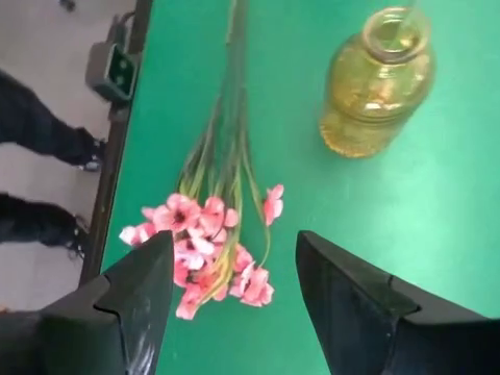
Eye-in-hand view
Laterally, the pink spray at x=205, y=242 lies away from the gripper tips by 0.4 inches to the left.
